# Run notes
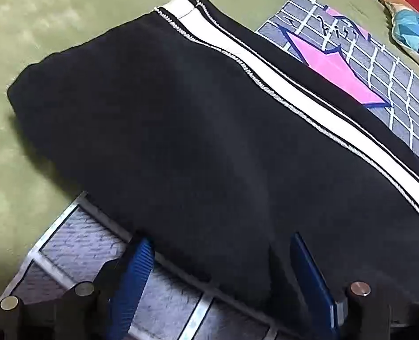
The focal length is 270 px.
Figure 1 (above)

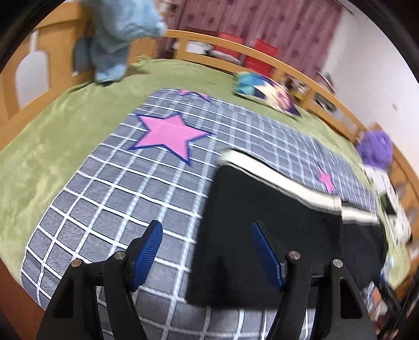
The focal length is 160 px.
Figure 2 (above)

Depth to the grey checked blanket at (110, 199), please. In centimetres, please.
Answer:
Looks like 19.7 cm.
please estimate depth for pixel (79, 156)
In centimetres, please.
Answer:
Its depth is about 22.6 cm.
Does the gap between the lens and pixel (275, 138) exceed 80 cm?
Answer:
Nope.
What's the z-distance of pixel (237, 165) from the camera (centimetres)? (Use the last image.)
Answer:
The camera is 26.4 cm from pixel (237, 165).
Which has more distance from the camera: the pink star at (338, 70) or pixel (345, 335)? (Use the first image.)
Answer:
The more distant is the pink star at (338, 70).
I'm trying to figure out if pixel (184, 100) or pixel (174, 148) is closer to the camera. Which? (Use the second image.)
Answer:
Pixel (174, 148) is closer.
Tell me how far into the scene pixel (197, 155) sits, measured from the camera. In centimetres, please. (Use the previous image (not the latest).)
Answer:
The depth is 14.7 cm.
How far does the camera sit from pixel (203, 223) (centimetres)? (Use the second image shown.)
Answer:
That's 20.6 cm.
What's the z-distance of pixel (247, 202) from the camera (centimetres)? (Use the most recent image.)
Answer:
Depth: 23.2 cm.
